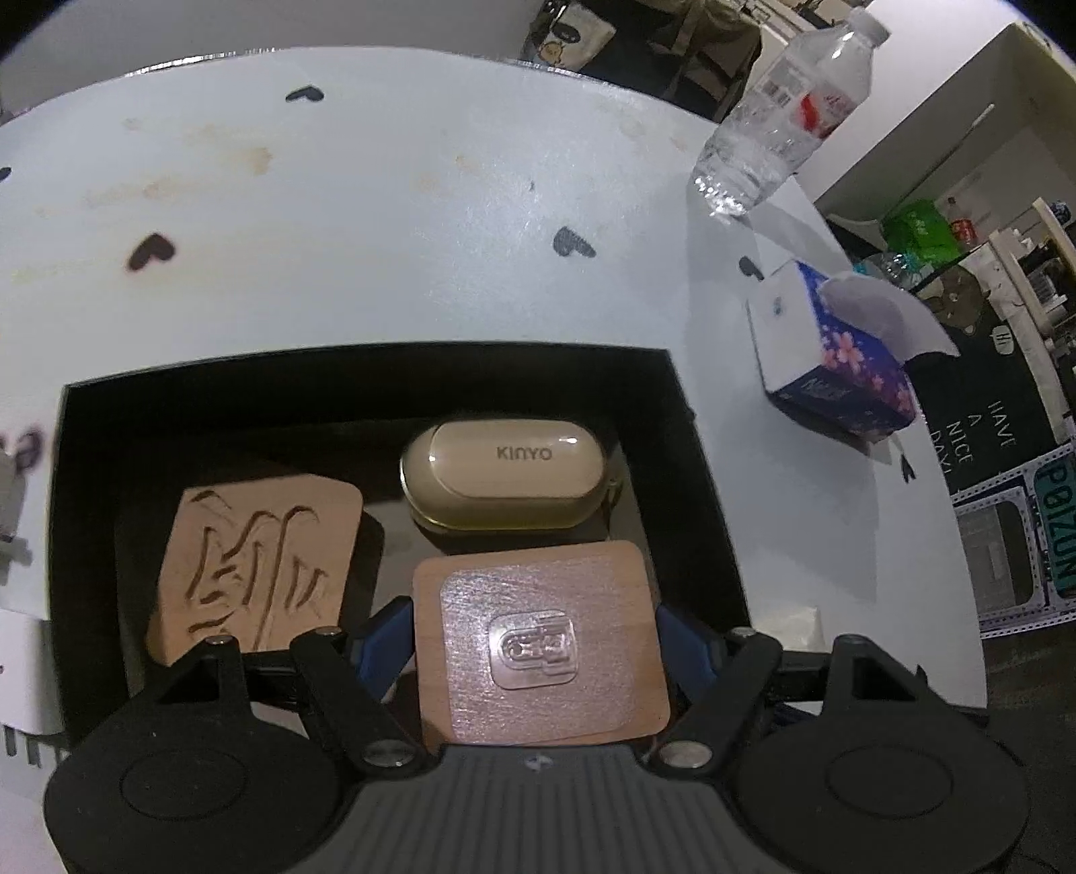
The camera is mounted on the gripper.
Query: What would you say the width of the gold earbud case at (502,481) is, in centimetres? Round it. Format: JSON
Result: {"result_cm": 4}
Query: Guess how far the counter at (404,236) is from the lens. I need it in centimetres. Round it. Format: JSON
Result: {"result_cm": 22}
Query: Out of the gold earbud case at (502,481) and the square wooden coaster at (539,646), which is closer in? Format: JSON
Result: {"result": "square wooden coaster"}
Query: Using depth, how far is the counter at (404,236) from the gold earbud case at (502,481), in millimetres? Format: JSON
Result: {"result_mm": 151}
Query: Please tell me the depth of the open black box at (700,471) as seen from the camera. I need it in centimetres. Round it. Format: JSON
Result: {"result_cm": 16}
